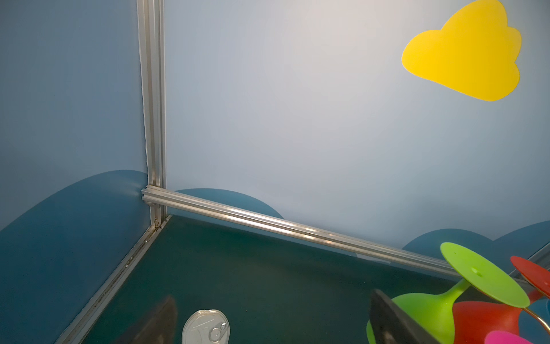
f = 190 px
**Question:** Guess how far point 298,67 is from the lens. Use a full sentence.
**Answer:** The distance between the camera and point 298,67 comes out to 39.0 cm.

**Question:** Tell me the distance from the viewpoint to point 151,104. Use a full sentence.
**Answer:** The range from the camera to point 151,104 is 41.4 cm.

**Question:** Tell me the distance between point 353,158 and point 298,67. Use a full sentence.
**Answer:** Point 353,158 and point 298,67 sit about 23.6 cm from each other.

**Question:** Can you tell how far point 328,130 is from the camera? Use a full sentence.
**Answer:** Point 328,130 is at a depth of 44.9 cm.

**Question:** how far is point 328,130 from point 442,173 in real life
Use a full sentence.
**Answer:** The Euclidean distance from point 442,173 to point 328,130 measures 32.0 cm.

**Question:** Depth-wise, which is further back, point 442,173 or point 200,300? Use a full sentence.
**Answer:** Of point 442,173 and point 200,300, the one with the larger depth is point 442,173.

